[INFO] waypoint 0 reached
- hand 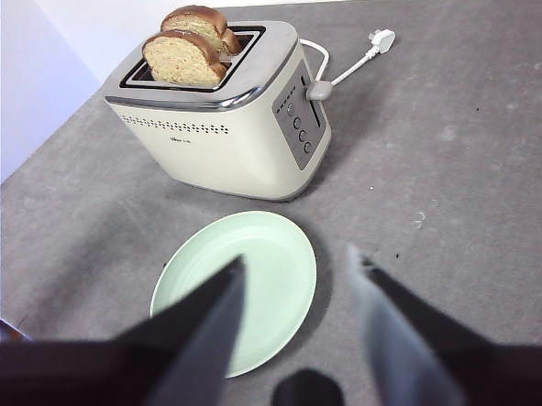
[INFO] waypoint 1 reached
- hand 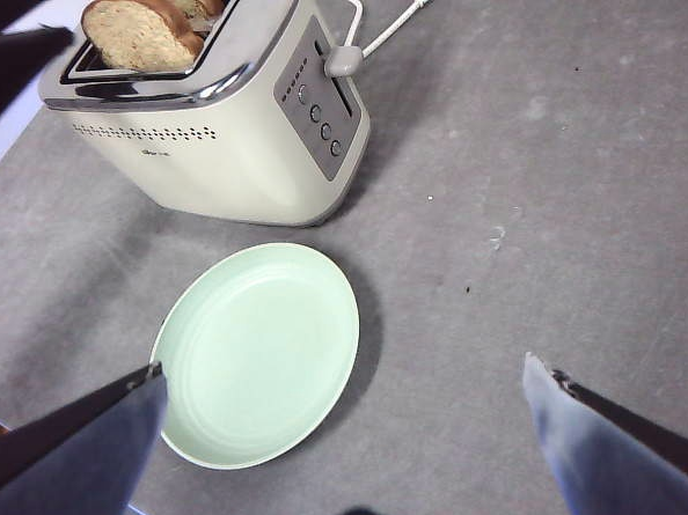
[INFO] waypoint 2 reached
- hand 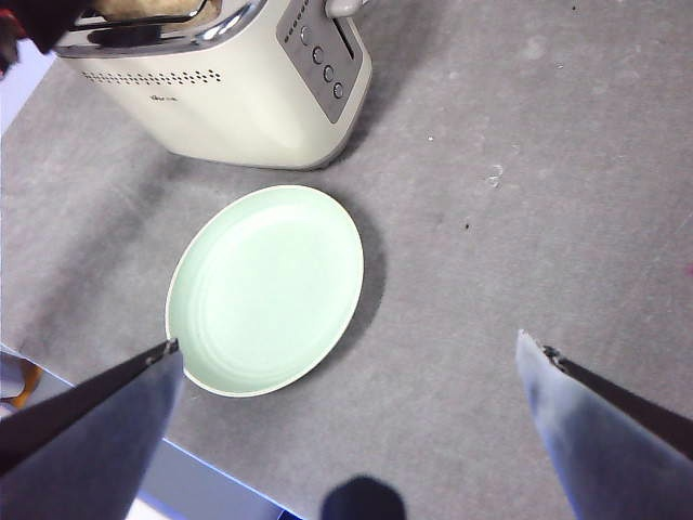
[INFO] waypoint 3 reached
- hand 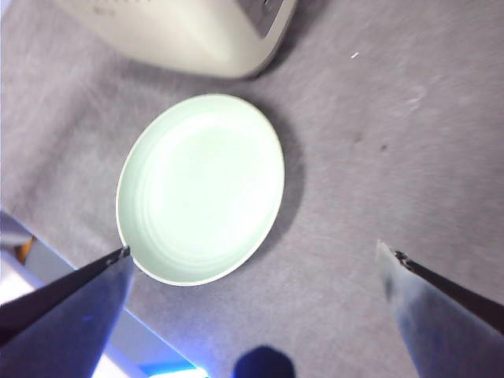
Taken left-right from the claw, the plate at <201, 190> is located 6.0 cm to the left.
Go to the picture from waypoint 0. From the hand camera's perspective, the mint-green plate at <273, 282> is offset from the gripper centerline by 19.9 cm down.
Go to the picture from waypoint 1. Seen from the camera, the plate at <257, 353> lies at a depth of 45.4 cm.
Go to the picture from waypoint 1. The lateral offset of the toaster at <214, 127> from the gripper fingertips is 9.9 cm to the left.
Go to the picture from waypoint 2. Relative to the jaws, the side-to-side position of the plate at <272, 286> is 7.6 cm to the left.
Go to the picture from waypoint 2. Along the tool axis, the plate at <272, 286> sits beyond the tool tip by 29.4 cm.
